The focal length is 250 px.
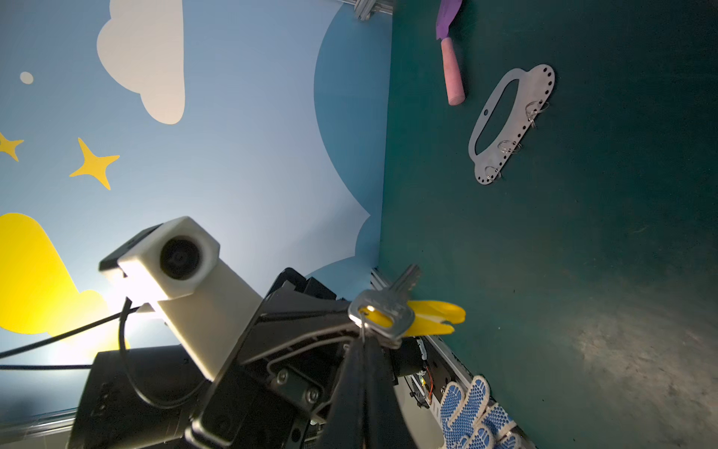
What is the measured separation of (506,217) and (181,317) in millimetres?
351

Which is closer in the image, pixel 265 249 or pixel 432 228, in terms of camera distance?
pixel 432 228

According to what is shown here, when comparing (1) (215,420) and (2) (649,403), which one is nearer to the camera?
(1) (215,420)

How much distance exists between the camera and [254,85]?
0.64m

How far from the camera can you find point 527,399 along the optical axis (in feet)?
0.99

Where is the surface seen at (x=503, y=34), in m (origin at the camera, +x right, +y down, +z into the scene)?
(0.191, -0.213, 0.340)

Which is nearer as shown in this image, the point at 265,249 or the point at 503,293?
the point at 503,293

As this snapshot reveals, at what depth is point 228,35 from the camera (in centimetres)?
60.5

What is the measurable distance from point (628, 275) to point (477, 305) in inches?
7.63

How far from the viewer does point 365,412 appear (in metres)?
0.07

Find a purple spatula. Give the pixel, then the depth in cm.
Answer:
[451,66], 40.4 cm

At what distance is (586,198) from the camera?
0.804ft

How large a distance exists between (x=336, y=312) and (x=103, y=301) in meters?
0.78

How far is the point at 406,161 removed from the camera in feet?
1.96

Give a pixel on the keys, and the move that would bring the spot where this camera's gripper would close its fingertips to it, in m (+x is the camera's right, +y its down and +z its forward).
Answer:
[382, 308], offset (0.010, -0.010, 0.011)

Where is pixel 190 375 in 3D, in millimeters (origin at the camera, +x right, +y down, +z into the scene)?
(-114, 107, 168)

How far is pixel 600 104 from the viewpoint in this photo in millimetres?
235

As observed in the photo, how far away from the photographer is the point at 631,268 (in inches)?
8.39

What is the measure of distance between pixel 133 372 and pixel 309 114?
0.62 m
